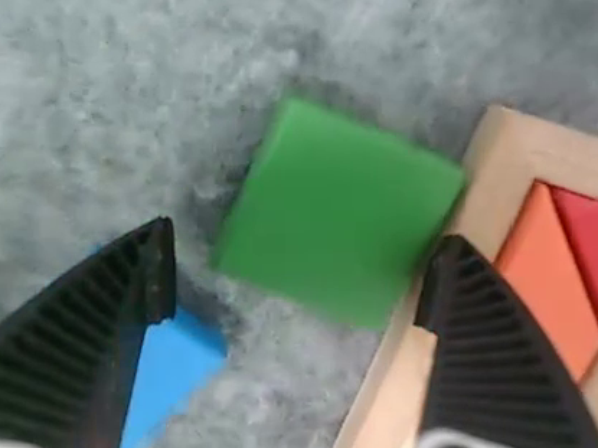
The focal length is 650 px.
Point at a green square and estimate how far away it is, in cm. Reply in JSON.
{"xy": [337, 213], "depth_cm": 11.8}
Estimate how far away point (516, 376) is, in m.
0.086
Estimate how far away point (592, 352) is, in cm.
12.6
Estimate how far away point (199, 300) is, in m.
0.135
